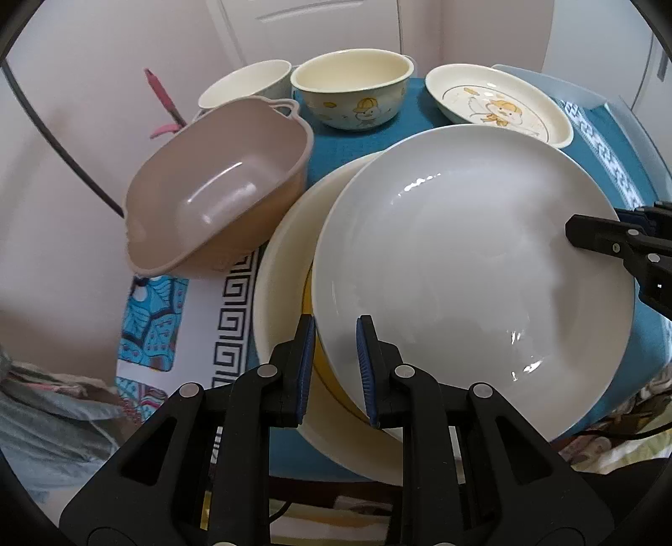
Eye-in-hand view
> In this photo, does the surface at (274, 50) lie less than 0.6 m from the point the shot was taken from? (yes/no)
No.
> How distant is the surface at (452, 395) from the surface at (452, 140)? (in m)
0.155
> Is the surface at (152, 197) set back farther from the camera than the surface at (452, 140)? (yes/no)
Yes.
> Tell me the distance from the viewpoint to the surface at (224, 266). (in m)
0.188
